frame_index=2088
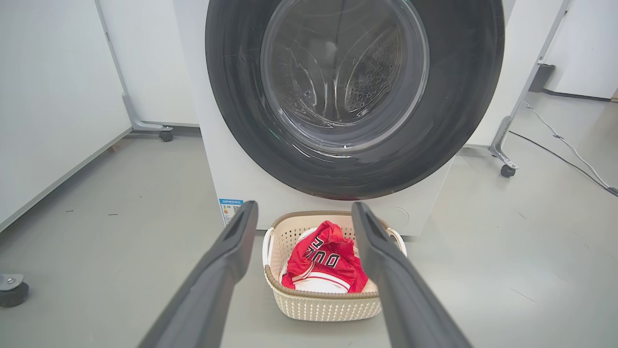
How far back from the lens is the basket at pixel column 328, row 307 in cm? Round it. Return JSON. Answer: {"value_cm": 42}
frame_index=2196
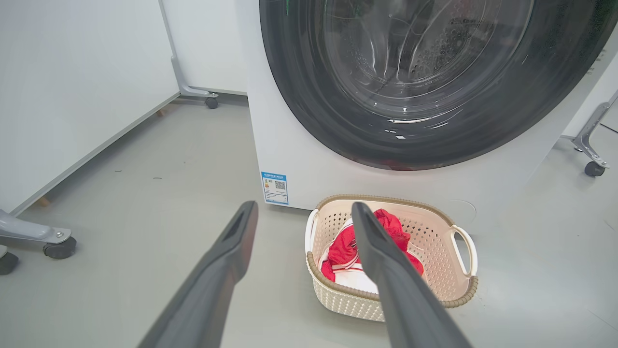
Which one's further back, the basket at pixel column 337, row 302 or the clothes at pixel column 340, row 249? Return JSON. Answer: {"value": "clothes"}
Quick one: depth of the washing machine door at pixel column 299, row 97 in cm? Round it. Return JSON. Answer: {"value_cm": 43}
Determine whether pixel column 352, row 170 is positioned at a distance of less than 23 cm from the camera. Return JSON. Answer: {"value": false}
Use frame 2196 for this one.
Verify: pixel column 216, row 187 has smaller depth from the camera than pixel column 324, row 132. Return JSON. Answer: {"value": false}
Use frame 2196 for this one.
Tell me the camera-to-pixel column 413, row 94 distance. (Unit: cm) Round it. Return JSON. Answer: {"value_cm": 44}
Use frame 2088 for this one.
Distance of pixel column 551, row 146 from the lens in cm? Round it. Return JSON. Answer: {"value_cm": 140}
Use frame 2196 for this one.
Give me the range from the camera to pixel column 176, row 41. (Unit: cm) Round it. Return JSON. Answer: {"value_cm": 103}
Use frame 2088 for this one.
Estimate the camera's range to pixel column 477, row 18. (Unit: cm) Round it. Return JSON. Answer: {"value_cm": 30}
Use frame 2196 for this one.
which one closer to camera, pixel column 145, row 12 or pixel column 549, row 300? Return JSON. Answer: {"value": "pixel column 549, row 300"}
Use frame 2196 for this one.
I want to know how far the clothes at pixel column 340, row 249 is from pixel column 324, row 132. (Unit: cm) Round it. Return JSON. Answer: {"value_cm": 23}
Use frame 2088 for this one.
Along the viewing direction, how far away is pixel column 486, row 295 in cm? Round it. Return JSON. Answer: {"value_cm": 57}
